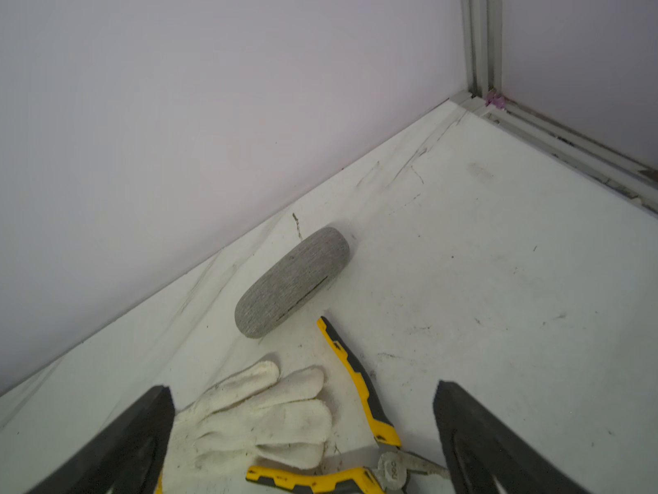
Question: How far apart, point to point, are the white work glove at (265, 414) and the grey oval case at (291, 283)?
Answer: 123 millimetres

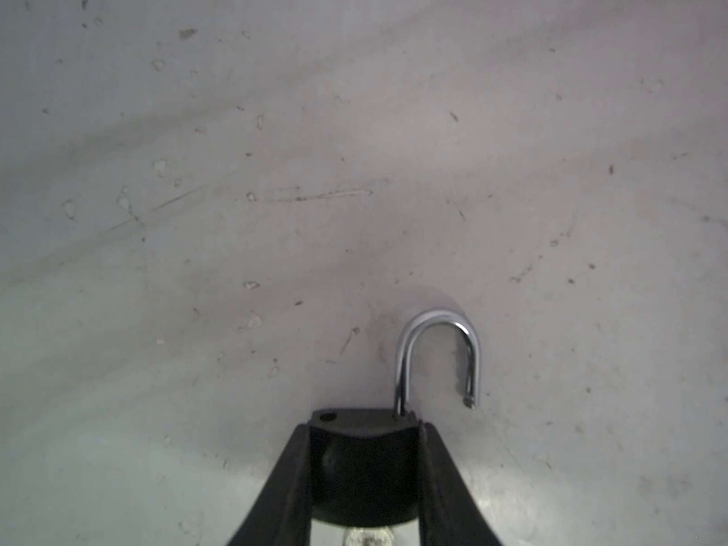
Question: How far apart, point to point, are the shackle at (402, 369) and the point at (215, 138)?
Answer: 91 millimetres

